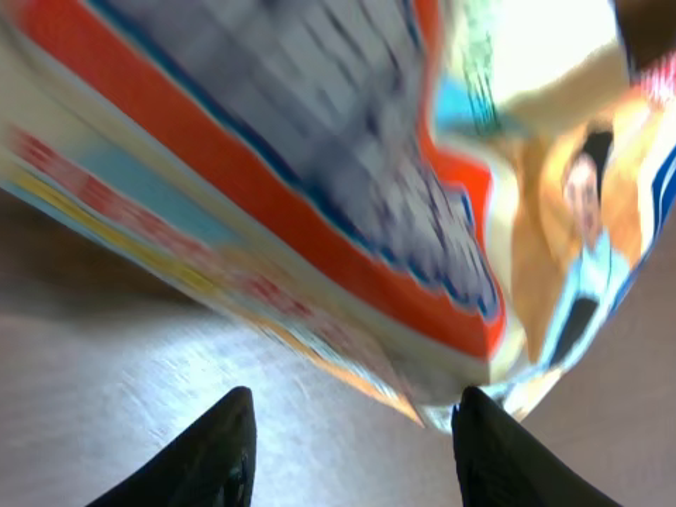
Q: So how far away from us is point (110, 404) in this picture? Give it in cm. Format: JSON
A: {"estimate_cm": 11.0}
Q: So how far away from us is point (93, 196) in this picture? Give it in cm. Format: JSON
A: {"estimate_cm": 9.4}
Q: So how far away from us is point (37, 320) in this picture? Give it in cm. Format: JSON
A: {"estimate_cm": 9.8}
Q: So how far away from us is point (3, 438) in this picture? Give it in cm. Format: JSON
A: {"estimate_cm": 10.5}
Q: So how far away from us is point (21, 427) in this picture? Give it in cm. Format: JSON
A: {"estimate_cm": 10.6}
Q: So how far away from us is point (471, 465) in this picture? Give it in cm. Format: JSON
A: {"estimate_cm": 6.8}
Q: Can you measure point (37, 320) to point (3, 438)? Give it in cm. Format: JSON
A: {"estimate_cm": 3.1}
